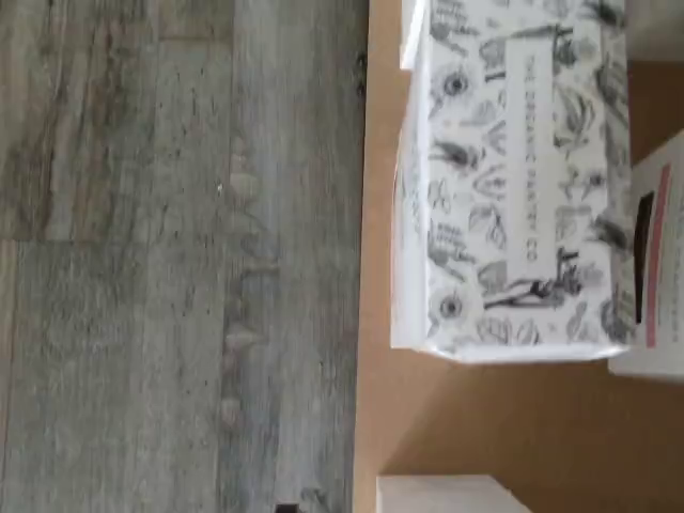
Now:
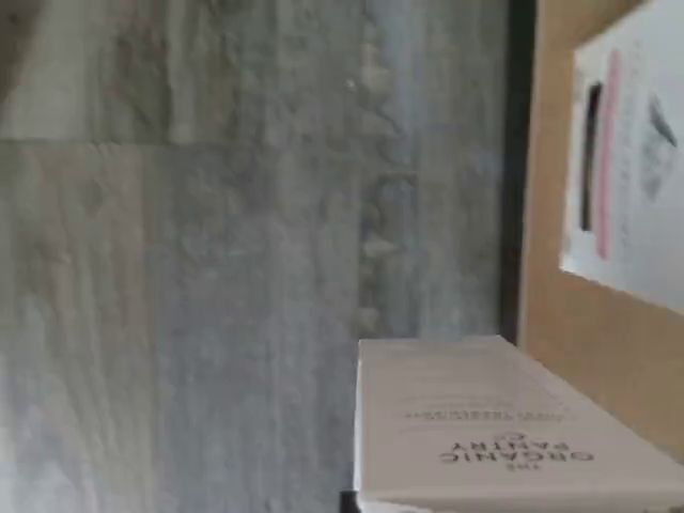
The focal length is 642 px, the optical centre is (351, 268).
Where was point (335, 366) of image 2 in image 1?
[192, 462]
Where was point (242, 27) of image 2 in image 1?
[122, 140]
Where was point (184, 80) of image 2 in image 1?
[66, 184]
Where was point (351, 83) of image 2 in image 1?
[219, 187]
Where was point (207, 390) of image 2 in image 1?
[57, 488]
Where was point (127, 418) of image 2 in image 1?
out of view
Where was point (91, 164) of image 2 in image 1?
out of view
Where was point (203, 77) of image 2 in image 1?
[83, 182]
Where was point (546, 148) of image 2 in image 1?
[373, 229]
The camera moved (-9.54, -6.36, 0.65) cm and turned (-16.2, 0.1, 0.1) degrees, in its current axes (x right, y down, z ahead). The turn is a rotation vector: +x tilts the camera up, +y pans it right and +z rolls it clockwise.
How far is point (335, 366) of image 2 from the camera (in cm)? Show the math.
Same point in image 1: (192, 462)
Lens distortion: small
With the camera's turn undone = (192, 462) rotated by (16.2, -0.1, -0.1) degrees = (198, 275)
Shift in x = 198 − 335 = -137 px
Pixels from centre = 198 − 351 = -153 px
Depth = (focal length × move right − pixels from centre × move ahead) / shift = (642 × (-9.54) − (-153) × 0.65) / (-137) = (-6124.68 − (-99.45)) / (-137) = -6025.23 / (-137) = 44.0 cm
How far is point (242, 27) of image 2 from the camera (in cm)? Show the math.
Same point in image 1: (122, 140)
Lens distortion: small
With the camera's turn undone = (122, 140) rotated by (16.2, -0.1, -0.1) degrees = (96, -66)
Shift in x = 96 − 242 = -146 px
Pixels from centre = 96 − 351 = -255 px
Depth = (focal length × move right − pixels from centre × move ahead) / shift = (642 × (-9.54) − (-255) × 0.65) / (-146) = (-6124.68 − (-165.75)) / (-146) = -5958.93 / (-146) = 40.8 cm
